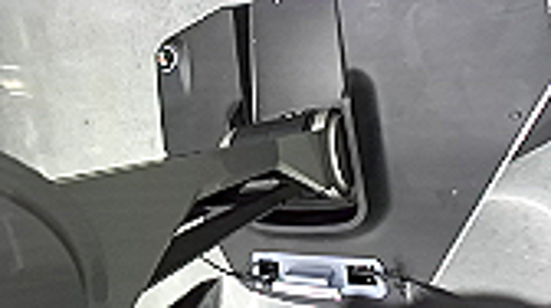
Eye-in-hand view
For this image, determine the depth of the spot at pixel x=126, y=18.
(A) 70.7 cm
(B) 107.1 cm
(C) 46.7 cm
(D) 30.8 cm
B
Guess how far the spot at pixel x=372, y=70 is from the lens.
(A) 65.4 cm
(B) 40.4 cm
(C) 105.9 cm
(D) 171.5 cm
B
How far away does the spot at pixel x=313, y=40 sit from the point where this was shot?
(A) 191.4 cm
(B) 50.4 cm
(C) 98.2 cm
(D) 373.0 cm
B
